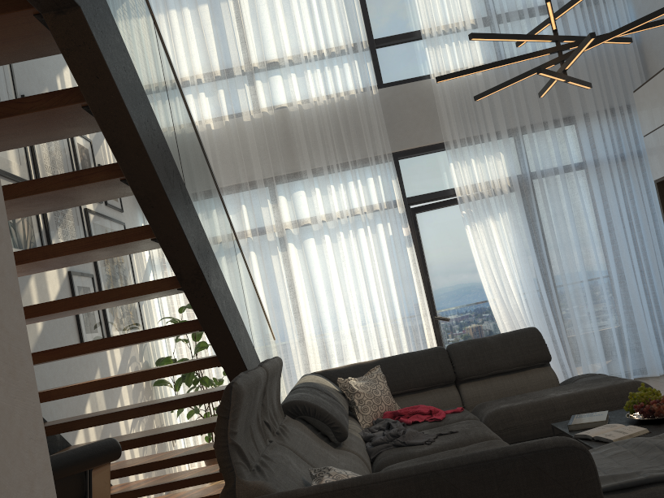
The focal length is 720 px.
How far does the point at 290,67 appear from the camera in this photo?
676 cm

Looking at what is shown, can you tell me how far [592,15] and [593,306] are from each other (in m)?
2.66

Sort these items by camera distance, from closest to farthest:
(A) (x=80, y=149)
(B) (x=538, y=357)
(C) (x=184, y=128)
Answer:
1. (C) (x=184, y=128)
2. (B) (x=538, y=357)
3. (A) (x=80, y=149)

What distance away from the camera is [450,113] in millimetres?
6511

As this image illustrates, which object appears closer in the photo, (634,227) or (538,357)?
(538,357)

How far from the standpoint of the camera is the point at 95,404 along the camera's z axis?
182 inches

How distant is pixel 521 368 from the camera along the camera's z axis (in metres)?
4.70

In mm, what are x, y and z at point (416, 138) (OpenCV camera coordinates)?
(785, -1025, 6701)

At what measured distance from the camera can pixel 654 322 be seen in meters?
6.40

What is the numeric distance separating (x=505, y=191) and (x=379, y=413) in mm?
2820

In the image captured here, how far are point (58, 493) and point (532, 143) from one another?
19.5 feet

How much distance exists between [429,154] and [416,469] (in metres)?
5.12

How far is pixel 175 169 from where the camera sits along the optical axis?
103 inches

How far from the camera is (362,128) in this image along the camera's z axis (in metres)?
6.66

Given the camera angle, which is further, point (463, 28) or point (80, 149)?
point (463, 28)

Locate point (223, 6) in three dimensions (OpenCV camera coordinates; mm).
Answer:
(-985, -2217, 6675)

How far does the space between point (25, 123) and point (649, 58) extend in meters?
5.87

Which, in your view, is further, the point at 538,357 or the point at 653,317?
the point at 653,317

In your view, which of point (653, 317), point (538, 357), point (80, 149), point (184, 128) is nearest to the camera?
point (184, 128)

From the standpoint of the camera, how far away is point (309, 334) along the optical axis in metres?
6.49

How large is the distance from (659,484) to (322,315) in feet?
14.8

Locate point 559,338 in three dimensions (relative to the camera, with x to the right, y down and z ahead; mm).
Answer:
(2014, 791, 6307)

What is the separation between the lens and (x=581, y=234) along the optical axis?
6464 mm
